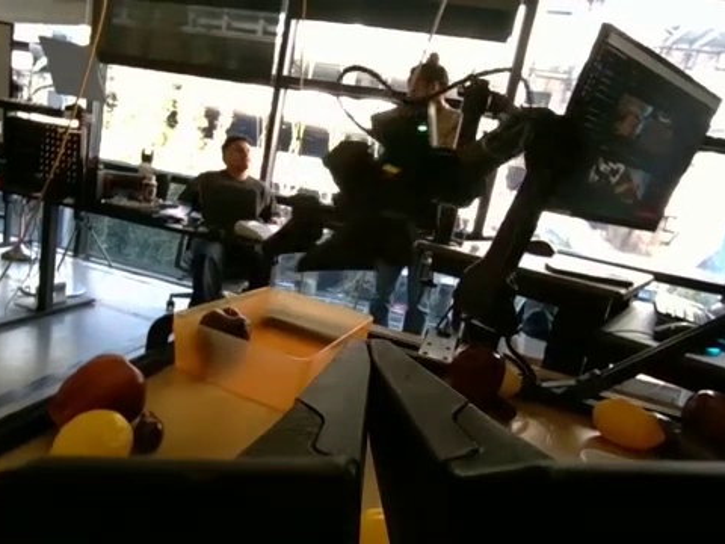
Camera-to-large monitor at column 645, row 129 range?
=> Its depth is about 43.6 in.
Depth of the person at column 231, row 191 from the viewer?
=> Roughly 93.7 in from the viewpoint.
what depth is pixel column 268, row 58 at
=> Maybe 129.6 in.
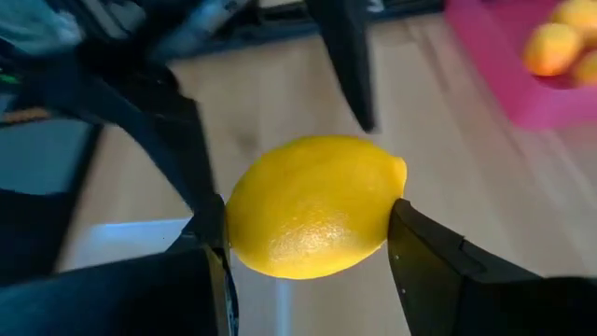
Camera-to-lemon at column 312, row 205 range?
=> Its depth is about 3.8 in.
Depth of pixel column 118, row 35 from the viewer?
=> Roughly 5.8 in from the viewpoint.
what depth is pixel column 412, row 99 at
=> Maybe 15.0 in.
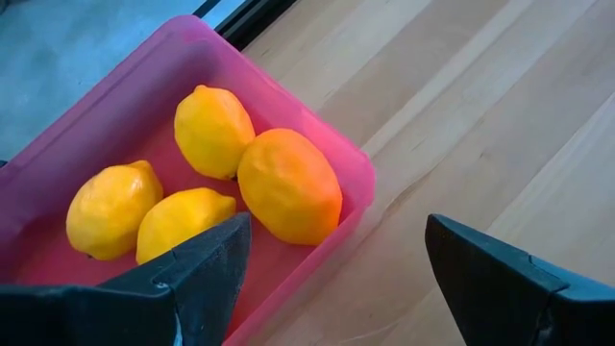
Camera-to-pixel column 463, row 155 range?
=> Its depth is about 8.1 in.
Depth of the pink tray at column 154, row 71 from the viewer?
=> Roughly 8.7 in from the viewpoint.
what depth is pixel column 147, row 93 at
=> Maybe 9.1 in.
